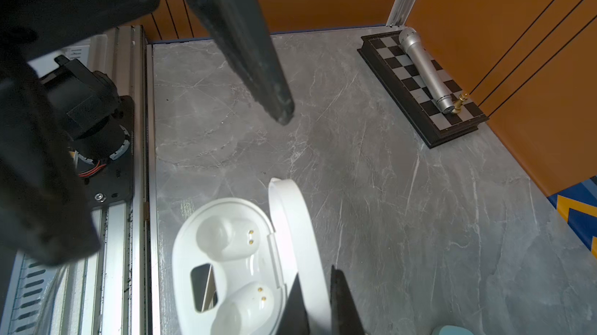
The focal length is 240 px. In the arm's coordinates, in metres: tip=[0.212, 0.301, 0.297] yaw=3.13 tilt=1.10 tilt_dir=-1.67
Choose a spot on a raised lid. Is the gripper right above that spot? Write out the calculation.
Raised lid: at (293, 220)
Where the gripper would land: (322, 284)
Offset right in the image ≈ -0.014 m
Offset up in the image ≈ 0.015 m
Image right, in the arm's axes = (cos(yaw), sin(yaw)) = (cos(3.13), sin(3.13)) = (-1.000, 0.012)
Image up, in the arm's axes = (-sin(yaw), cos(yaw)) = (-0.012, -1.000)
Move = offset right × image right + offset up × image up = -0.014 × (-1.000, 0.012) + 0.015 × (-0.012, -1.000) = (0.014, -0.015) m
New position = tip + move = (0.212, 0.301) + (0.014, -0.015) = (0.226, 0.286) m
Distance to move = √(0.014² + (-0.015)²) = 0.021 m
Lined up (within 0.02 m)? 0.021 ≥ 0.02, so no
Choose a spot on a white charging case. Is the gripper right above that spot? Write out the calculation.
White charging case: at (225, 283)
Where the gripper would land: (322, 284)
Offset right in the image ≈ -0.038 m
Offset up in the image ≈ 0.001 m
Image right, in the arm's axes = (cos(yaw), sin(yaw)) = (cos(3.13), sin(3.13)) = (-1.000, 0.012)
Image up, in the arm's axes = (-sin(yaw), cos(yaw)) = (-0.012, -1.000)
Move = offset right × image right + offset up × image up = -0.038 × (-1.000, 0.012) + 0.001 × (-0.012, -1.000) = (0.038, -0.001) m
New position = tip + move = (0.212, 0.301) + (0.038, -0.001) = (0.250, 0.300) m
Distance to move = √(0.038² + (-0.001)²) = 0.038 m
Lined up (within 0.02 m)? 0.038 ≥ 0.02, so no
